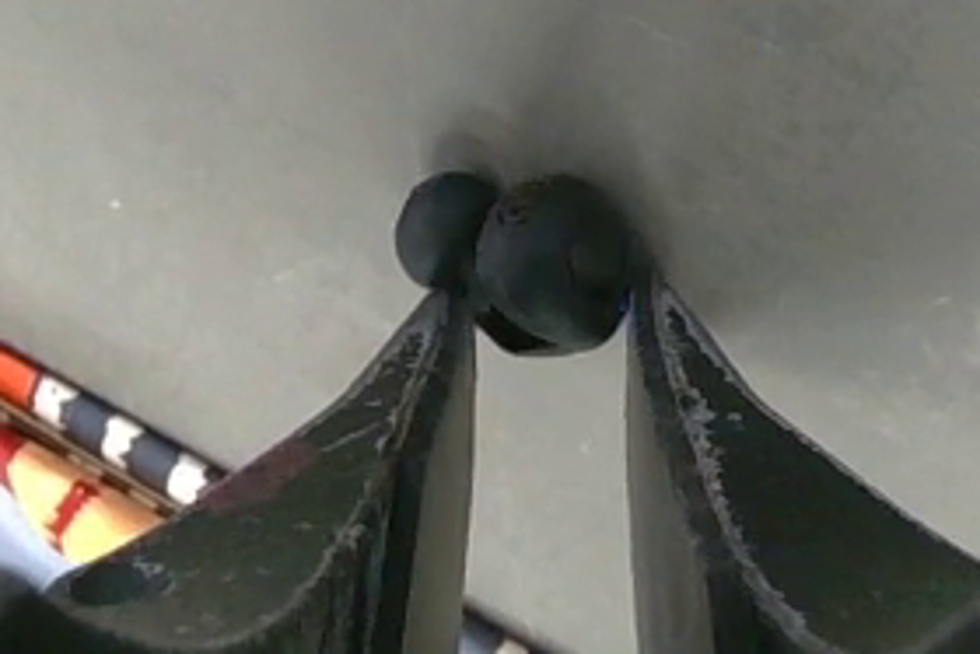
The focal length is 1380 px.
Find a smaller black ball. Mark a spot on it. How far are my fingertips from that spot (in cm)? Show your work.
Where the fingertips would meet: pixel (553, 313), depth ≈ 14.9 cm
Smaller black ball: pixel (435, 236), depth ≈ 15.0 cm
Forward = object depth − fingertip depth = 15.0 − 14.9 = 0.1 cm
Right of the fingertips ≈ -1.3 cm
Down from the fingertips ≈ -0.8 cm
Total distance = √(forward² + right² + down²) = √(0.1² + (-1.3)² + (-0.8)²) = 1.5 cm
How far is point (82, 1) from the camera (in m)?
0.158
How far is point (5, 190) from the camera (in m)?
0.184
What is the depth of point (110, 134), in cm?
16.9
